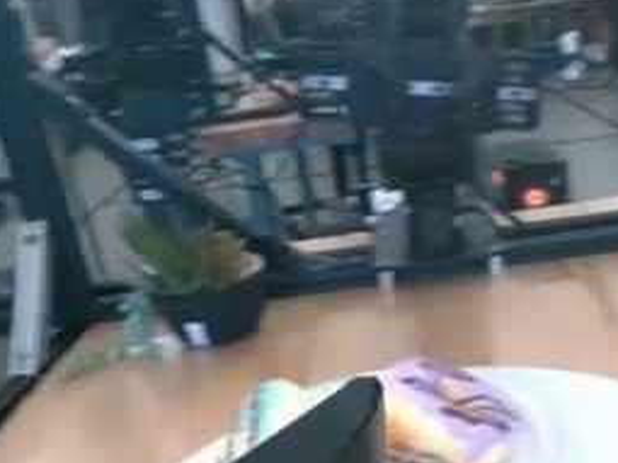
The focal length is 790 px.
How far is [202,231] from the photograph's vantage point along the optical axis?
704 mm

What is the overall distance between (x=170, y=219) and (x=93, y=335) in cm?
14.1

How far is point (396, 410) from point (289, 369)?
215mm

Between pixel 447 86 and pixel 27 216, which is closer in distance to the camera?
pixel 447 86

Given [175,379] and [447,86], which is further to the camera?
[175,379]

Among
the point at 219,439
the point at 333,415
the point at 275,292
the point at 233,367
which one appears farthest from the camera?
the point at 275,292

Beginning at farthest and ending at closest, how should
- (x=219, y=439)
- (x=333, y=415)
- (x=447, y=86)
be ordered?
(x=447, y=86) → (x=219, y=439) → (x=333, y=415)

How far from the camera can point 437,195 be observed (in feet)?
2.457

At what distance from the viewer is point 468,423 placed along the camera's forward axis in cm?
40.9

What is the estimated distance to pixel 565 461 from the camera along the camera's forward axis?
0.423m

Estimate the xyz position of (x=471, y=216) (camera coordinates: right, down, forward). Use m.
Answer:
(0.163, -0.015, 0.772)

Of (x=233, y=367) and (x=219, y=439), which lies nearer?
(x=219, y=439)

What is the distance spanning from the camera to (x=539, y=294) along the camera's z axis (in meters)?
0.672

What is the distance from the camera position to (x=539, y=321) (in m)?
0.621

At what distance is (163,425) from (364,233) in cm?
38.2

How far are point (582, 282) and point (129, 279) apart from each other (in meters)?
0.440

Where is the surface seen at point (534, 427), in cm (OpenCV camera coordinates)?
(13.0, 11.3, 43.2)

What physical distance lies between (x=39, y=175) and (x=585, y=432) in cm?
54.9

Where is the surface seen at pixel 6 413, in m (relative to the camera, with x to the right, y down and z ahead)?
(-0.228, 0.141, 0.642)

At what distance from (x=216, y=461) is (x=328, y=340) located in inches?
7.35

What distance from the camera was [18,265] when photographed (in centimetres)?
81.1

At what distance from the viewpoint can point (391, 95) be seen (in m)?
0.573

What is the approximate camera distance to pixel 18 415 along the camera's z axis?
0.634 metres
